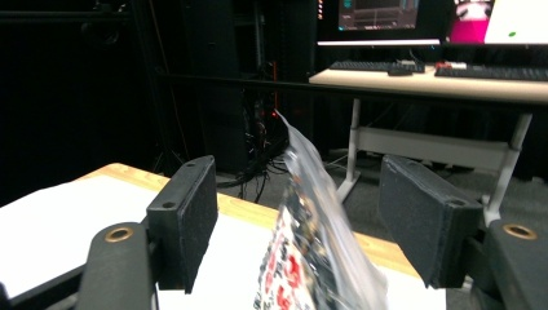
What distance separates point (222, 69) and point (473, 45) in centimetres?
124.8

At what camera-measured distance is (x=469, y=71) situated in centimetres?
113.1

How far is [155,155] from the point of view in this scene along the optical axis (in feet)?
5.677

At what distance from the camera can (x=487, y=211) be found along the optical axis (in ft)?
4.788

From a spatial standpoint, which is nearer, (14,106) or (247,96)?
(14,106)

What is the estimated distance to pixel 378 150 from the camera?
166.8 centimetres

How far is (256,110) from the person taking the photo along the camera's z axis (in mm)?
2026

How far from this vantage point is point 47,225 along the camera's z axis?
0.501 m

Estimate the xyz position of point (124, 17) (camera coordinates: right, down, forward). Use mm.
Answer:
(-726, -671, 1360)

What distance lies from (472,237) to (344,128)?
204.6cm

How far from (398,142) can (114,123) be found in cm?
156.9

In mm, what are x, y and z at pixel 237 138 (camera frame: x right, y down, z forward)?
(-233, -102, 1809)

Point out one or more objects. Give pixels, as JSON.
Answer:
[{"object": "packet", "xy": [310, 257]}]

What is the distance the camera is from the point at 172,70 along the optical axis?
1.539 metres

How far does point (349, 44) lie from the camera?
1.498 metres

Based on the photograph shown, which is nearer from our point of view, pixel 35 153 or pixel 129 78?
pixel 35 153

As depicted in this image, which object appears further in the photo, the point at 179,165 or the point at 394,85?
the point at 179,165

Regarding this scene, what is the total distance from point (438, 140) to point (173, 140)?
149.4 centimetres
